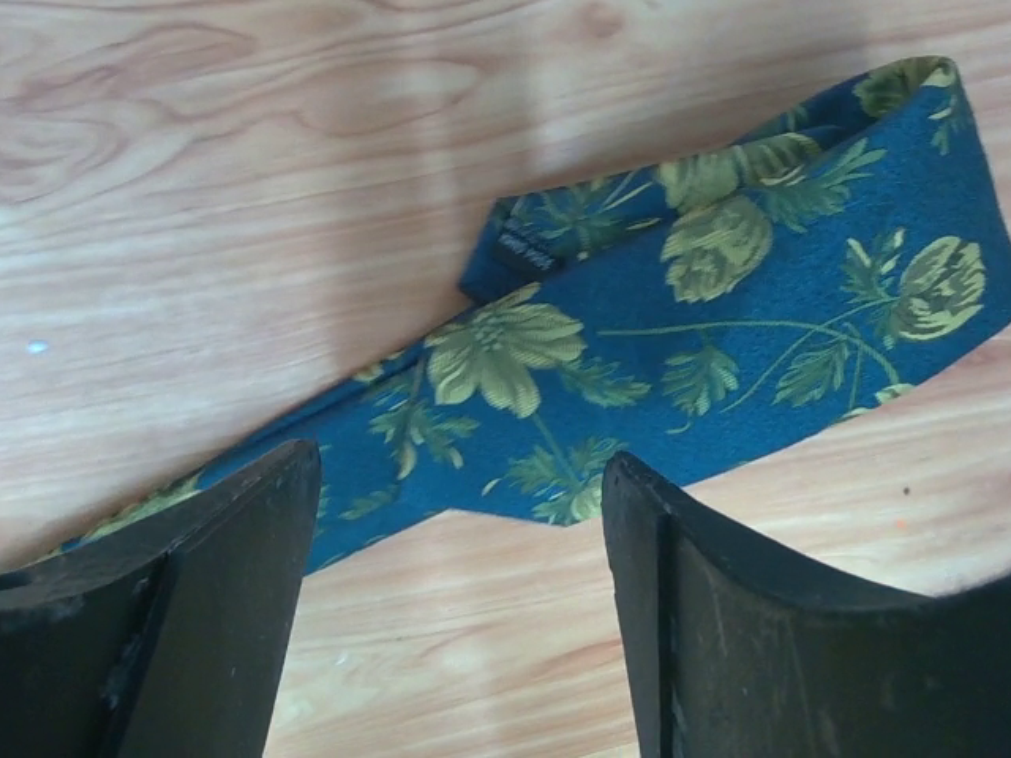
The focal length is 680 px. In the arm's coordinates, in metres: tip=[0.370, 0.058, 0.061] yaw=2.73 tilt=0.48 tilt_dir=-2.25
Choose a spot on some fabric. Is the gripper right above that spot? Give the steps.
Fabric: at (724, 292)
Going straight down, the gripper lands at: (445, 400)
Offset right in the picture ≈ 0.060 m
Offset up in the picture ≈ 0.033 m
Picture right, in the arm's axes = (cos(yaw), sin(yaw)) = (cos(2.73), sin(2.73)) = (-0.916, 0.400)
Picture up, in the arm's axes = (-sin(yaw), cos(yaw)) = (-0.400, -0.916)
Move = offset right × picture right + offset up × picture up = 0.060 × (-0.916, 0.400) + 0.033 × (-0.400, -0.916) = (-0.068, -0.006) m
Target = tip + move = (0.370, 0.058) + (-0.068, -0.006) = (0.302, 0.052) m
Distance to move = √((-0.068)² + (-0.006)²) = 0.068 m
Lined up (within 0.02 m)? 0.068 ≥ 0.02, so no
